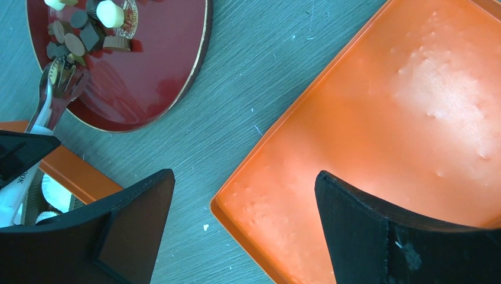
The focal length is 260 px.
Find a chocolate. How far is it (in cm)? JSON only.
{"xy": [117, 44], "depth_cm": 31.5}
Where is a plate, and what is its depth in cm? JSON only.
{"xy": [141, 80], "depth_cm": 33.9}
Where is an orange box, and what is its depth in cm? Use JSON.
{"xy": [391, 122], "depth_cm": 24.0}
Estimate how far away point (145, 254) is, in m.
0.109
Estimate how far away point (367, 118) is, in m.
0.247
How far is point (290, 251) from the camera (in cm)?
30.3
